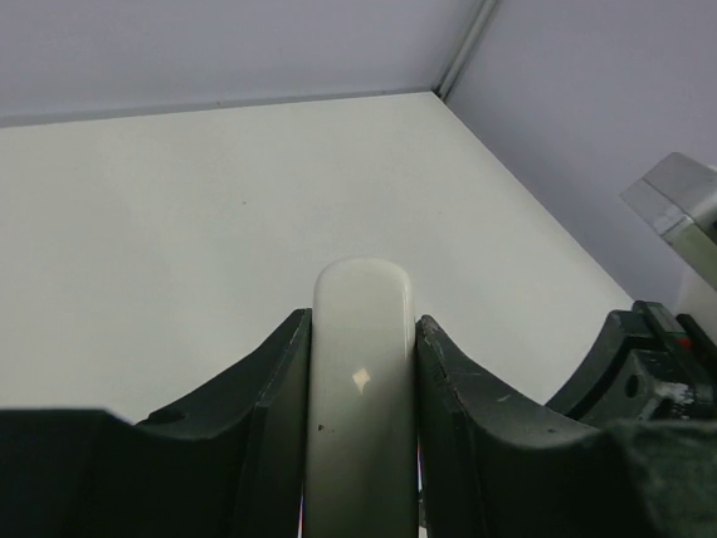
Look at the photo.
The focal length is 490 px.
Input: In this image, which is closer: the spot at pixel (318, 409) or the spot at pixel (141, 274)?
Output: the spot at pixel (318, 409)
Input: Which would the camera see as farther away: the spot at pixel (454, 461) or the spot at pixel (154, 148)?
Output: the spot at pixel (154, 148)
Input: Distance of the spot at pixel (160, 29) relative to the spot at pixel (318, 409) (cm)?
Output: 57.0 centimeters
